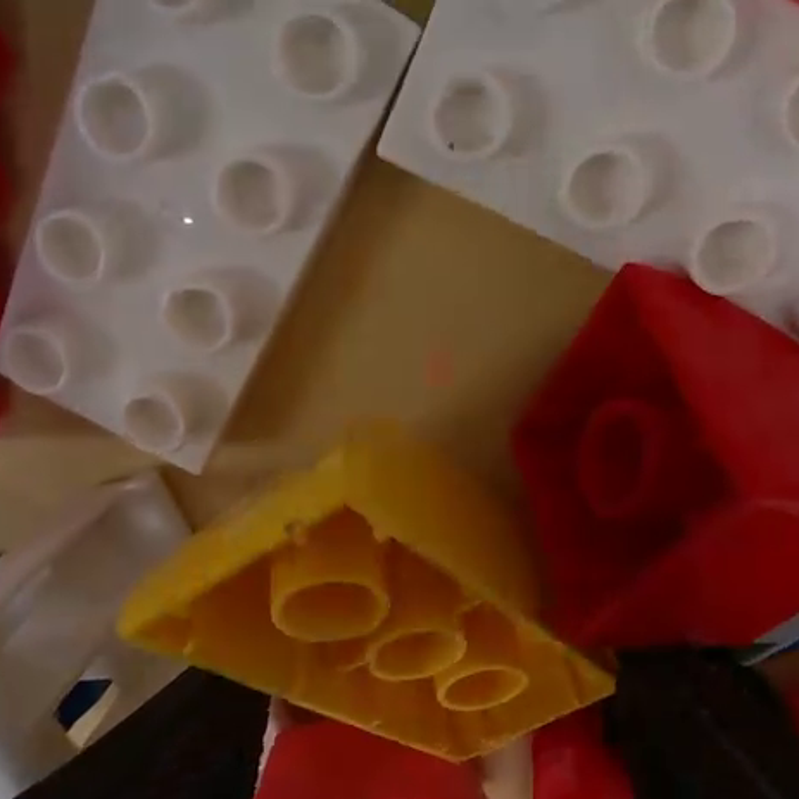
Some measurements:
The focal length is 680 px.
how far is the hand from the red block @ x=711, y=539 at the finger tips around 5 cm
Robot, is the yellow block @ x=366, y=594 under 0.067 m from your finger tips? yes
